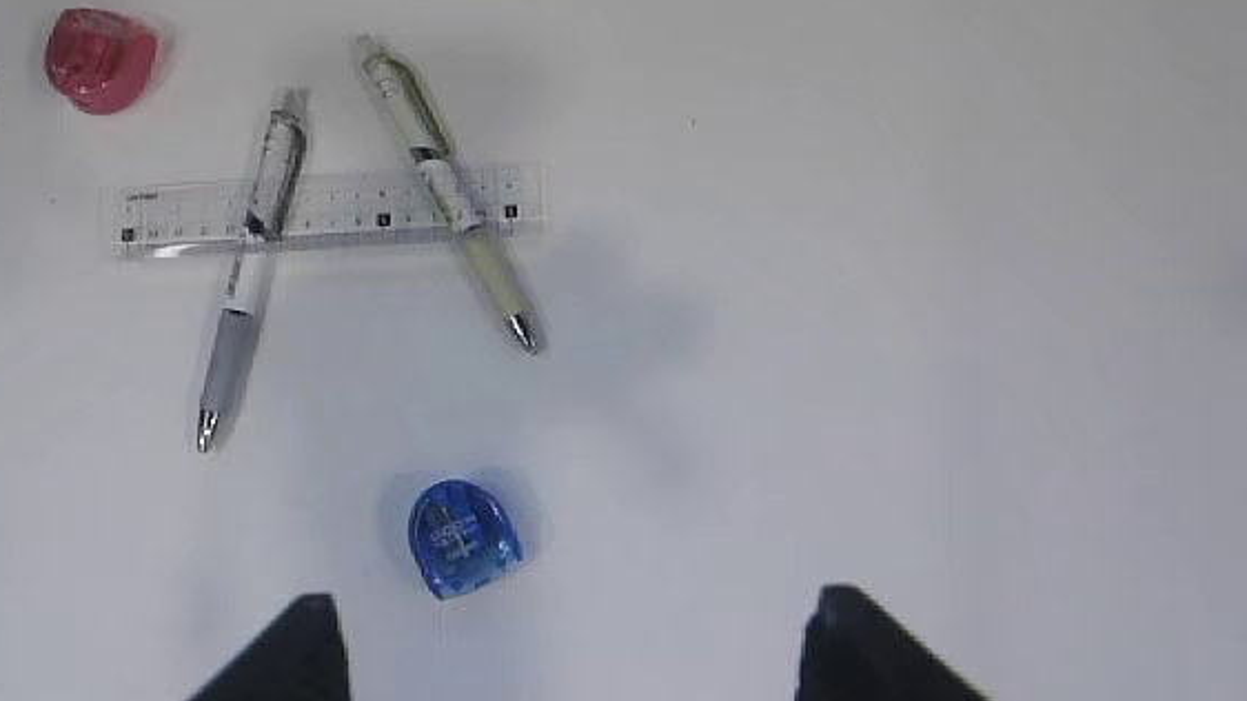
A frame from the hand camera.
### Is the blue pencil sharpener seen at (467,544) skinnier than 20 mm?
Nope

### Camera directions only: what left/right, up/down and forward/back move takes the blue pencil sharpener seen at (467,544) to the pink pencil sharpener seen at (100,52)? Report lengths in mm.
148 mm to the left; 190 mm up; 40 mm forward

